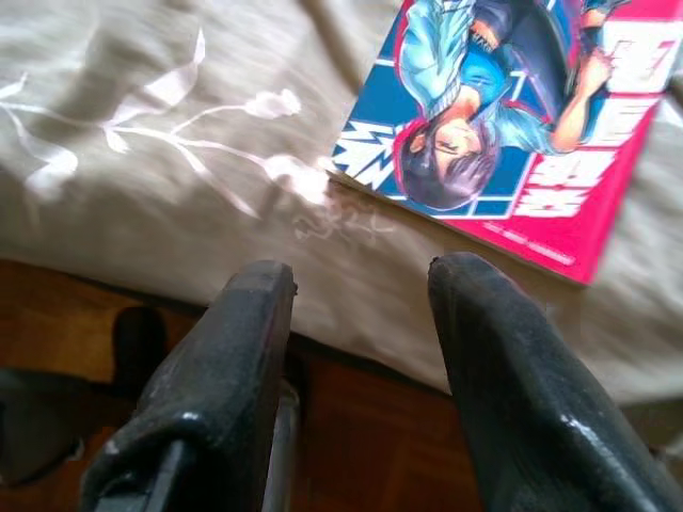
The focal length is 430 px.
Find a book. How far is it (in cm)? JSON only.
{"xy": [502, 116], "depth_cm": 22.9}
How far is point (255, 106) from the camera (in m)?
0.23
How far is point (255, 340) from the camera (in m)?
0.06
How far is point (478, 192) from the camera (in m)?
0.22
